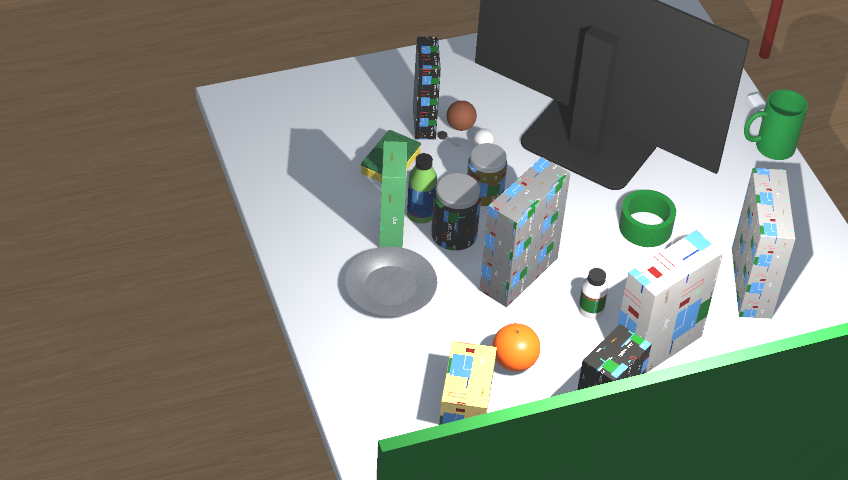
Estimate the distance from the camera to the jar located at [456, 212]. [m] Reply in plain English.
3.08 meters, roughly.
Depth estimate for point [370, 172], please. [m] Reply in plain English.
It's about 3.26 meters away.
What's the camera depth reading for the charger located at [756, 103], in m? Reply in plain English.
Looks like 3.42 meters.
What distance separates the plate located at [391, 281] from the camera, in m? Reply in plain English.
It's about 3.10 meters away.
Guess how far point [402, 306] is from the lens. [m] Reply in plain English.
3.06 meters, roughly.
Compute the depth of the box located at [763, 243] in camera coordinates. [m] Reply in plain English.
The camera is 2.94 meters from the box located at [763, 243].
how far apart the jar located at [456, 212] and the box located at [763, 243]
[m] Reply in plain English.
Just about 0.52 meters.
